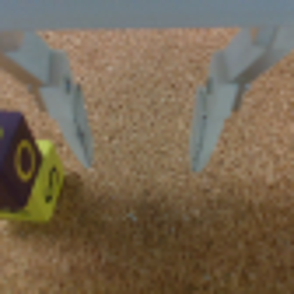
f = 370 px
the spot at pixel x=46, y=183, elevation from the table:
23 mm
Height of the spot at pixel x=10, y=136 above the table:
68 mm
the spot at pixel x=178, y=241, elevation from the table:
0 mm
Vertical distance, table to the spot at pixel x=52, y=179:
18 mm
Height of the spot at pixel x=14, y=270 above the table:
0 mm
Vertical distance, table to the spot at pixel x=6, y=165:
65 mm
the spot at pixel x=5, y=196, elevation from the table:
46 mm
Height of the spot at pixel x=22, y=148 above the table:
57 mm
